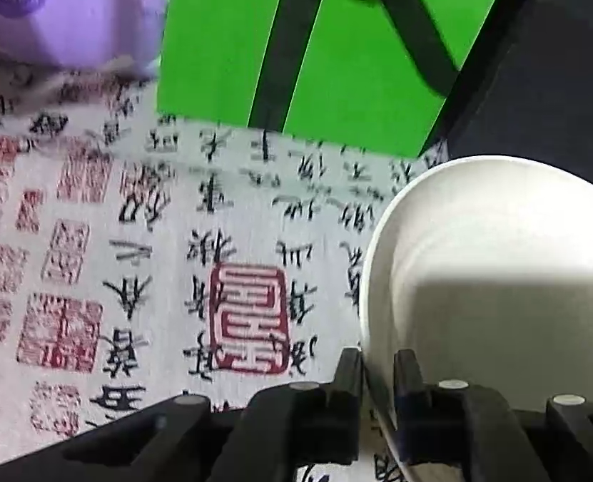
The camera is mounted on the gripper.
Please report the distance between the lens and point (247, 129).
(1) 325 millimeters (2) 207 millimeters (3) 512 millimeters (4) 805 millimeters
(1) 325 millimeters
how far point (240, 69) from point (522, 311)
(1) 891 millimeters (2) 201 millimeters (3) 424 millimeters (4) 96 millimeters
(2) 201 millimeters
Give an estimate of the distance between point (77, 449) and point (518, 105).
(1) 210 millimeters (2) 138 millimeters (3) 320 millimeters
(3) 320 millimeters
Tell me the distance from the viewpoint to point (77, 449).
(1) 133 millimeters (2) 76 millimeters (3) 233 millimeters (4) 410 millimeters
(2) 76 millimeters
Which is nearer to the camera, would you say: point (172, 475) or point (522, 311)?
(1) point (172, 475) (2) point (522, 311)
(1) point (172, 475)
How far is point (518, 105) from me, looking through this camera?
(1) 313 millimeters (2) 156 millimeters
(1) 313 millimeters
